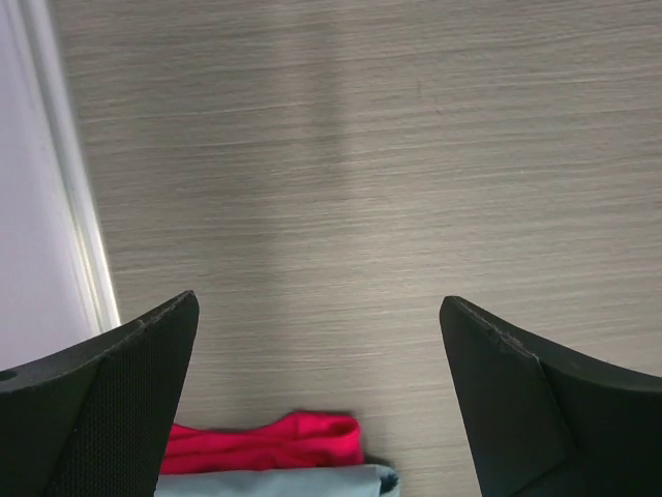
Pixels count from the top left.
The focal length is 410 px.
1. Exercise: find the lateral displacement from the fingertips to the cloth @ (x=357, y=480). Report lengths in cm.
Right: 2.5 centimeters
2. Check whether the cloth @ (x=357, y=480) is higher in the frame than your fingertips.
No
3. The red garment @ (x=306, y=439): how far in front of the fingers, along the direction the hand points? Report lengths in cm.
About 2.3 centimeters
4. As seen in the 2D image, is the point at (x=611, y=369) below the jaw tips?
Yes
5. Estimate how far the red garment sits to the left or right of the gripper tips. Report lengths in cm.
Left: 2.0 centimeters
